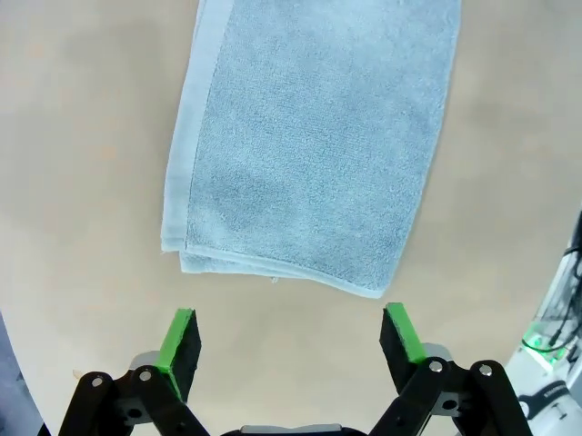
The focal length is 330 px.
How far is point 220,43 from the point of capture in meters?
0.192

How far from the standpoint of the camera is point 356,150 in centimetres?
22.3

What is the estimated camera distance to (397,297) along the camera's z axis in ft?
0.884

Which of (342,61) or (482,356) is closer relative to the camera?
(342,61)

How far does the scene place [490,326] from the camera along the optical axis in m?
0.294

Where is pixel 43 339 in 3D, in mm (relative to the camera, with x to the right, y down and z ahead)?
(-265, 123, 269)

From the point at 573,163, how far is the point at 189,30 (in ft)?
1.173

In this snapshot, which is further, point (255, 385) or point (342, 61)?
point (255, 385)

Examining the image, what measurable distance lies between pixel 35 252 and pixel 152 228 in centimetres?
12.7

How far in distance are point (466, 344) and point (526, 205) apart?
6.14 inches

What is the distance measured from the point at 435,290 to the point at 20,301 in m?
0.406

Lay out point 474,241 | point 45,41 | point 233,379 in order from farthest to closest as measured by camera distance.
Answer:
1. point 233,379
2. point 474,241
3. point 45,41

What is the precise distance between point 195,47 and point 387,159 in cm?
15.4

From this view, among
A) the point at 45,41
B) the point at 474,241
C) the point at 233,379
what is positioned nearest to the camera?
the point at 45,41

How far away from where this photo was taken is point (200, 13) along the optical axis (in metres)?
0.183

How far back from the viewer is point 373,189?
0.234 meters

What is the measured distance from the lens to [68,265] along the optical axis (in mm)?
241

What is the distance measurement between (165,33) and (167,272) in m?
0.179

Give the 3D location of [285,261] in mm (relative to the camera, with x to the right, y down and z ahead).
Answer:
(-4, 27, 250)

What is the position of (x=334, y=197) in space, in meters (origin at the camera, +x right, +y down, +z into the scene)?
(0.031, -0.020, 0.234)

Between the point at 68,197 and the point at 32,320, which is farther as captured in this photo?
the point at 32,320

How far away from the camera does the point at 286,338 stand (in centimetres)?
27.7

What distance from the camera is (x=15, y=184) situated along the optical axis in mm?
212
